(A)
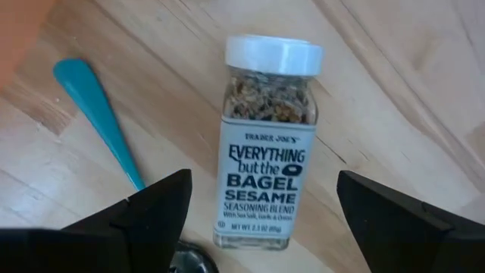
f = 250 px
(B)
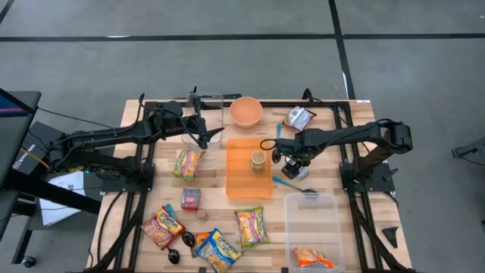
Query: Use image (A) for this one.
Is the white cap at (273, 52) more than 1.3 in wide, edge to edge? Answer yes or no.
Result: no
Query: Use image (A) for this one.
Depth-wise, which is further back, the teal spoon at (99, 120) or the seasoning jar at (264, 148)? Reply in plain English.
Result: From the camera's viewpoint, the farther of the teal spoon at (99, 120) and the seasoning jar at (264, 148) is the teal spoon.
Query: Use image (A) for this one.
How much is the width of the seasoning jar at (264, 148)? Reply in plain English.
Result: Edge to edge, the seasoning jar at (264, 148) spans 1.7 in.
